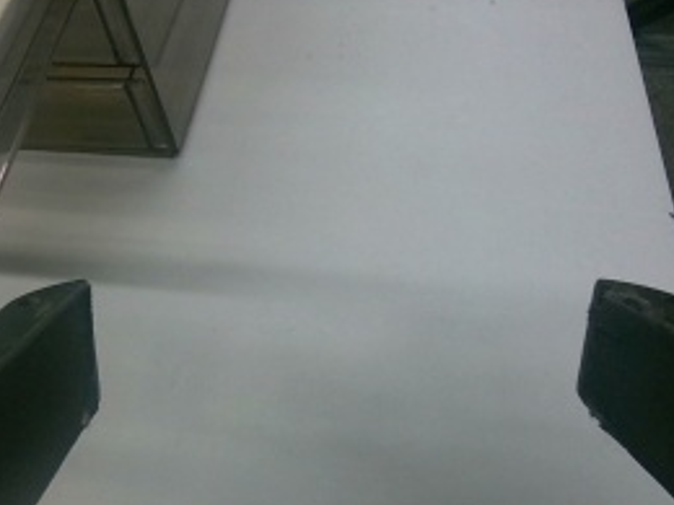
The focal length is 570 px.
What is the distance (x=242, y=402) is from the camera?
148mm

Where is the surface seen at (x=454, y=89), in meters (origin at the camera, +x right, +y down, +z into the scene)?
(0.042, -0.059, 0.212)

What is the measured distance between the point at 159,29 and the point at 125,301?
0.271 feet

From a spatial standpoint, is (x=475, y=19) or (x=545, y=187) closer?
(x=545, y=187)

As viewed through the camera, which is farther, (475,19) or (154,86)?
(475,19)

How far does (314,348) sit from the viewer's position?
15.7 centimetres

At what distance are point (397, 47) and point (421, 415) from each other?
0.14 meters

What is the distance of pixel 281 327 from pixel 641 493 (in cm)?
9.7

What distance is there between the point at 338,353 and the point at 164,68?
10.2 centimetres

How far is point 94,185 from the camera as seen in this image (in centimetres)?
18.9

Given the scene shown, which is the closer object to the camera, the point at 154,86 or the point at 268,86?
the point at 154,86

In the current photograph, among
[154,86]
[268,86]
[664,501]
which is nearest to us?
[664,501]

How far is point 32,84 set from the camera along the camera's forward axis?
0.369 ft

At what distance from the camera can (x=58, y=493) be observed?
13.4 cm

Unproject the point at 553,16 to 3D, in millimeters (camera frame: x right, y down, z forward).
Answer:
(84, -92, 232)

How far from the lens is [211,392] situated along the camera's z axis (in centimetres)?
15.0

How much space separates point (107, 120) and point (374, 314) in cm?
10.7

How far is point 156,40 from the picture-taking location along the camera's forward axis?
166 millimetres

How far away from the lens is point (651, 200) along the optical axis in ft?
0.60

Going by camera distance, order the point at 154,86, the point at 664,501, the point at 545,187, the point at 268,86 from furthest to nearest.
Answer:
the point at 268,86 → the point at 545,187 → the point at 154,86 → the point at 664,501

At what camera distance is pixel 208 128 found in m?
0.20

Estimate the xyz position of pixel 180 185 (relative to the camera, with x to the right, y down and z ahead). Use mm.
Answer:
(-54, -23, 189)

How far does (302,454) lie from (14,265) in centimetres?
11.0
